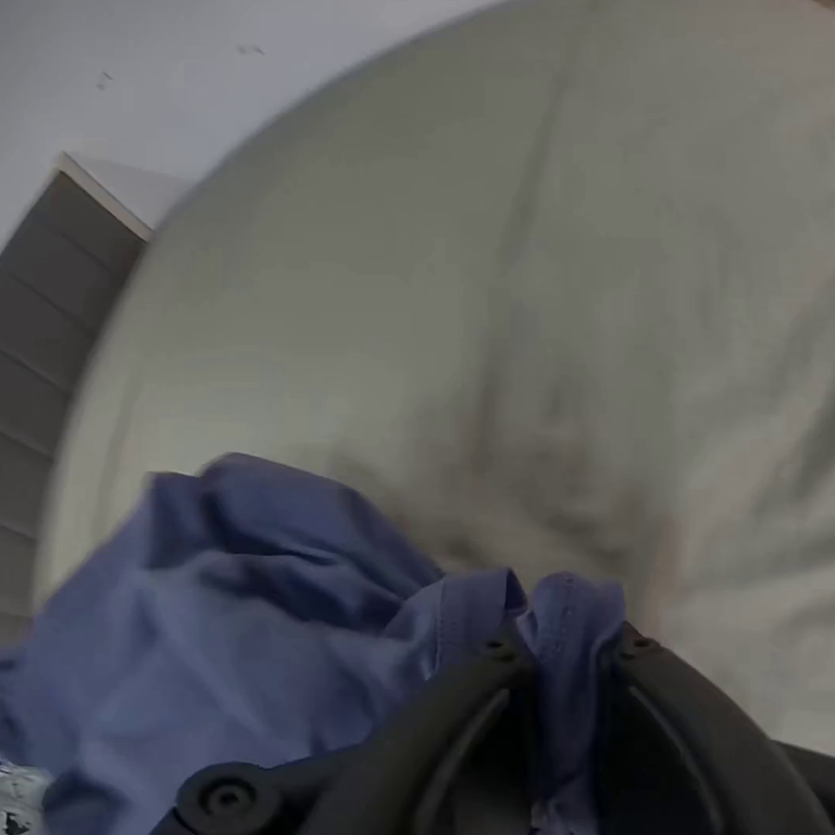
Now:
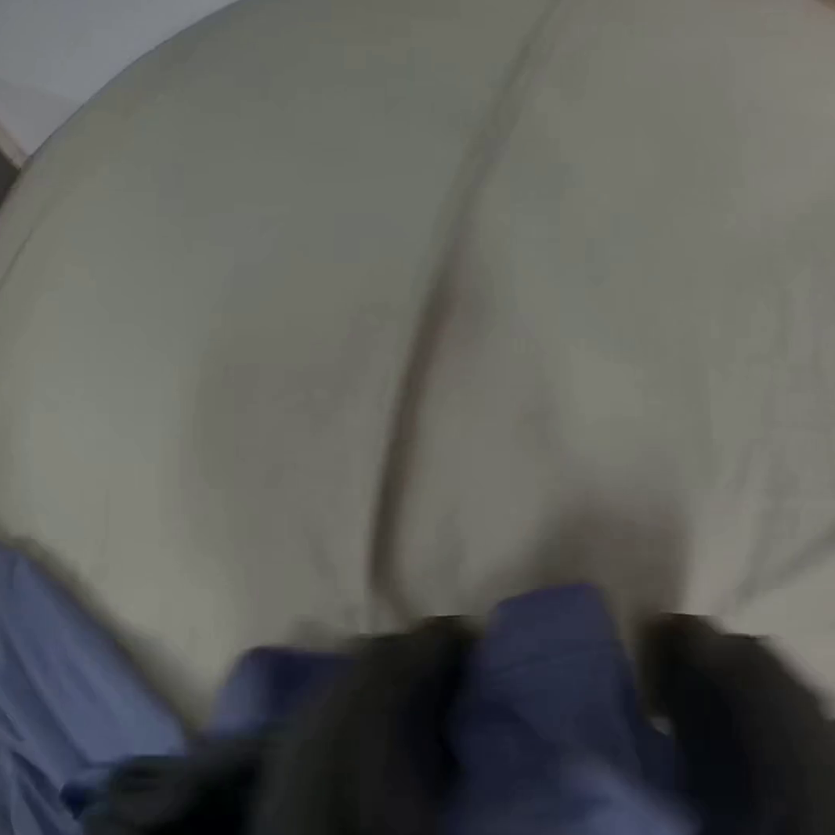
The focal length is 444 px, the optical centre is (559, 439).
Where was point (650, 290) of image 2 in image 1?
[644, 175]
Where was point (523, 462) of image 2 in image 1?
[588, 247]
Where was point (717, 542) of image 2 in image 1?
[693, 260]
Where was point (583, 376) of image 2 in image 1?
[613, 212]
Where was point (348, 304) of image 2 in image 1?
[490, 213]
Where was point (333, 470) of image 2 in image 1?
[491, 273]
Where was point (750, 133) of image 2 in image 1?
[701, 95]
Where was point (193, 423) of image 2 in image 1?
[403, 282]
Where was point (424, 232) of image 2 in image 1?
[525, 178]
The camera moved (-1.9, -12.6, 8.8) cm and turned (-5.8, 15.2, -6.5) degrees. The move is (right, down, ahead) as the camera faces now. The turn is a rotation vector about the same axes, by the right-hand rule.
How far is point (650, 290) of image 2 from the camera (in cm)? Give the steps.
Match in image 1: (644, 175)
Lens distortion: too large to triangulate
Depth by eye ≈ 12.8 cm
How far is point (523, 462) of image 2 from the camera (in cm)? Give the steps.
Match in image 1: (588, 247)
Lens distortion: too large to triangulate
Depth by eye ≈ 11.3 cm
